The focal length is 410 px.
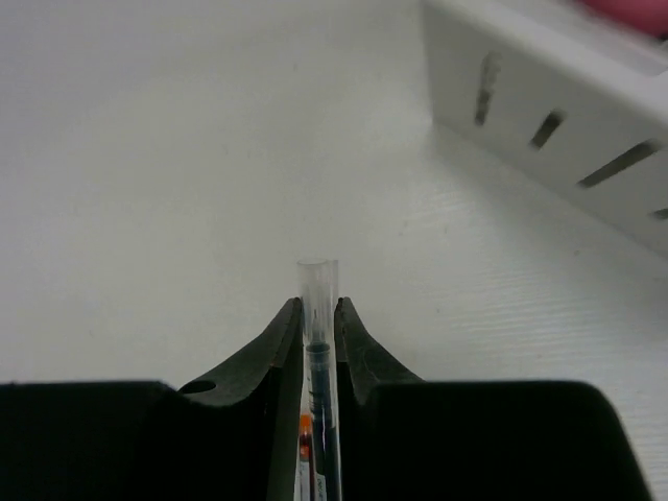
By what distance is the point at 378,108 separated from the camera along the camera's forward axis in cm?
27.6

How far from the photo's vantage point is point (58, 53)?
35.1 centimetres

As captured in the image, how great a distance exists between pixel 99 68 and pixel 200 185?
14.4 centimetres

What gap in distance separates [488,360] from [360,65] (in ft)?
0.690

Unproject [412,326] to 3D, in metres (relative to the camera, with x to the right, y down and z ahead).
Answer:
(0.049, 0.046, 0.262)

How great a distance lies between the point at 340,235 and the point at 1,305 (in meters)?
0.304

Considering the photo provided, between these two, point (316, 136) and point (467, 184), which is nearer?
point (467, 184)

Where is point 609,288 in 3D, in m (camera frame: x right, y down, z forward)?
(0.157, 0.020, 0.235)

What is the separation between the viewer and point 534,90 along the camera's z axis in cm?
14.7

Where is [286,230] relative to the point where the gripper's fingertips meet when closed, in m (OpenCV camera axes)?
(-0.029, -0.035, 0.138)

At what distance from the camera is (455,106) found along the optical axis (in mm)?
213

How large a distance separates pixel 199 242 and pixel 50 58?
0.222 meters

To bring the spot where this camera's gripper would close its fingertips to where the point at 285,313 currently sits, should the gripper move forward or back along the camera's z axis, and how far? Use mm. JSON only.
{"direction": "back", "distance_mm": 23}

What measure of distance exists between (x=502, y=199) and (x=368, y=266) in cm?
9.3

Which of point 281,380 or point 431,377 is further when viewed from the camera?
point 431,377

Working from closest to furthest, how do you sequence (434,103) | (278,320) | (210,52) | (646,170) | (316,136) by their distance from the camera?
1. (278,320)
2. (646,170)
3. (434,103)
4. (316,136)
5. (210,52)

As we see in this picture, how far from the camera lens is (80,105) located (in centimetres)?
34.0

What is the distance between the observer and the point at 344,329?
4.32 inches

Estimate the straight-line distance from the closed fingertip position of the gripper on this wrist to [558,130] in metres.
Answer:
0.117

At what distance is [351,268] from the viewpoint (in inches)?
10.81

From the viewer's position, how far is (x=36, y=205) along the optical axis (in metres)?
0.346

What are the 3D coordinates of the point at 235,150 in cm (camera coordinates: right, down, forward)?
(-7.4, -7.5, 30.1)

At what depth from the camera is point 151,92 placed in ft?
1.060

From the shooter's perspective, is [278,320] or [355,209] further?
[355,209]

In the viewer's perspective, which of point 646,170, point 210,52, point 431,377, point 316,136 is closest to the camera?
point 646,170

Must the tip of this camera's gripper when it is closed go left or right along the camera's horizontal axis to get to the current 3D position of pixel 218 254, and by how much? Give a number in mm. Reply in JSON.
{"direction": "left", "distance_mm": 80}

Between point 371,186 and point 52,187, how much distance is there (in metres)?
0.270
